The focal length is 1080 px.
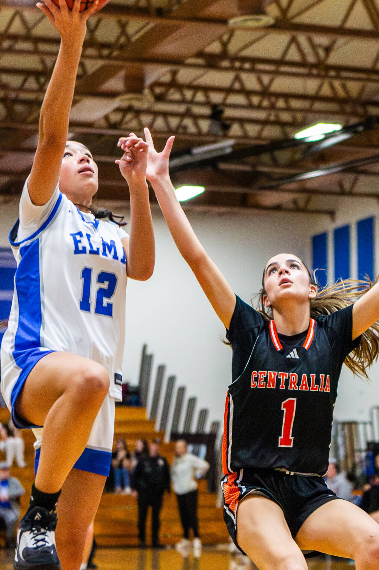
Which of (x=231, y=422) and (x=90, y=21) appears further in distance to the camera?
(x=90, y=21)

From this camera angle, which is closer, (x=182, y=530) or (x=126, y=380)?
(x=182, y=530)

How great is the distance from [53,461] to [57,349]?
0.41 meters

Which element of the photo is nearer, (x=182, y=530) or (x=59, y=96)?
(x=59, y=96)

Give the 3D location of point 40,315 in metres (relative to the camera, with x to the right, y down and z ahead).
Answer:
(-0.46, 0.10, 3.37)

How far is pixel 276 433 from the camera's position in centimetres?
381

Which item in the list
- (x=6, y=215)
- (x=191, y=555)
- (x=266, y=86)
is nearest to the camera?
(x=191, y=555)

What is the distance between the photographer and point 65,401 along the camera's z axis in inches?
120

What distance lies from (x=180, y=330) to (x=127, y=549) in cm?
769

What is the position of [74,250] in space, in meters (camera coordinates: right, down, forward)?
(-0.36, -0.11, 3.43)

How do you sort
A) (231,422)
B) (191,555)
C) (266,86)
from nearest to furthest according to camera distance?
(231,422)
(191,555)
(266,86)

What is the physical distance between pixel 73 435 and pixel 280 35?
15545 mm

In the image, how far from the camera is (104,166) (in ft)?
68.5

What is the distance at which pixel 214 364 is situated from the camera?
24.3 metres

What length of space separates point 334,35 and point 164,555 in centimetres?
774

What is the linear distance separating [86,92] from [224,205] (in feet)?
23.8

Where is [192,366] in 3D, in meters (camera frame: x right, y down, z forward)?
(0.06, 1.84, 24.20)

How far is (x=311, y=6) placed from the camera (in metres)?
16.3

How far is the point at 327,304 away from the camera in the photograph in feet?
14.5

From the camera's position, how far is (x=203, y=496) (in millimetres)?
20471

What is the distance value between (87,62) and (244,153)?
178 inches

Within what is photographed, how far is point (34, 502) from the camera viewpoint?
3.09 meters

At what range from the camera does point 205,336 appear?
24.4 meters
